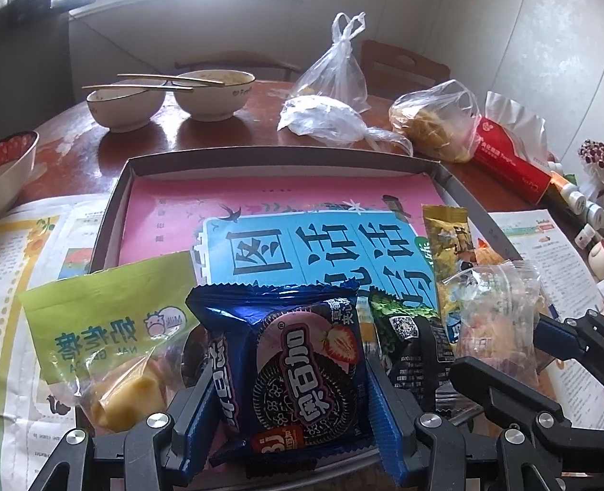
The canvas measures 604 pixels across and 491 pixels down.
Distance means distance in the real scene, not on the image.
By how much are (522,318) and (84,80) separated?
141.2 centimetres

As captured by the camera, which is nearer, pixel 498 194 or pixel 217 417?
pixel 217 417

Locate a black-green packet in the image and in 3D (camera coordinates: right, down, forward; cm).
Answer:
(408,337), at (5.2, 4.3, 13.0)

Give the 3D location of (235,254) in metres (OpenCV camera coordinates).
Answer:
(-0.043, 0.005, 0.188)

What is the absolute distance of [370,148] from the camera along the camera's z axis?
0.322 m

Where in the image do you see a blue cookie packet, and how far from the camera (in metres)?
(294, 375), 0.090 metres

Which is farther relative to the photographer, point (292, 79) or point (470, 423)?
point (292, 79)

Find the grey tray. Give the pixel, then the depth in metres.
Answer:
[279,153], 0.247 metres

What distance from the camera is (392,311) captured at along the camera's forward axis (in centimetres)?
14.3

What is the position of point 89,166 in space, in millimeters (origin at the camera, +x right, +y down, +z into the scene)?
(-236, -98, 262)

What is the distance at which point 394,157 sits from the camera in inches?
11.03

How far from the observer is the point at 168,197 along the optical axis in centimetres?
21.1

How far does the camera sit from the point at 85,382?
0.080 meters

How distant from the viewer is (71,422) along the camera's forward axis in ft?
0.320

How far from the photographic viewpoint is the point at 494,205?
1.159ft

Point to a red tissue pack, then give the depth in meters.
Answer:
(513, 160), 0.401 meters

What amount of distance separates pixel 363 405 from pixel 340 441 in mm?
16

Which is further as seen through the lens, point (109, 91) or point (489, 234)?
point (109, 91)

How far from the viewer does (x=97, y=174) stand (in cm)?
25.2

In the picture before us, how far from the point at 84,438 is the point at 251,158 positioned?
0.227 m

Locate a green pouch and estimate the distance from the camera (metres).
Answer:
(112, 322), 0.100 metres
